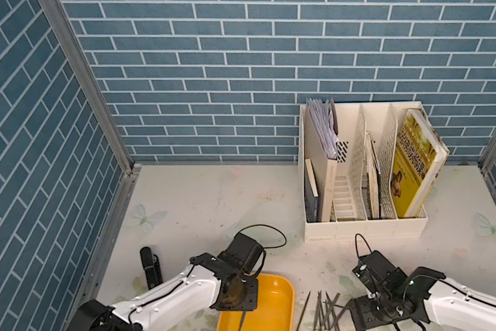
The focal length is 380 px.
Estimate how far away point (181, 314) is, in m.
0.549
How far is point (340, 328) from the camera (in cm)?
89.2
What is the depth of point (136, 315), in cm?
48.3
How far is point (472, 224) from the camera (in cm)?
109.7
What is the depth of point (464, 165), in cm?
125.8
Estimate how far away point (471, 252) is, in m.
1.031
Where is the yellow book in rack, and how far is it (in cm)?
(421, 156), 94.1 cm
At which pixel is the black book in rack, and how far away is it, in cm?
(313, 204), 93.3 cm
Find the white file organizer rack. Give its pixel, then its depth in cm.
(367, 174), 93.4 cm
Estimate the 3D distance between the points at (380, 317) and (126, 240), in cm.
71.8
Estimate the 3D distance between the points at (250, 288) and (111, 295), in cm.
39.1
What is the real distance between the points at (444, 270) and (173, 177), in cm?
85.4
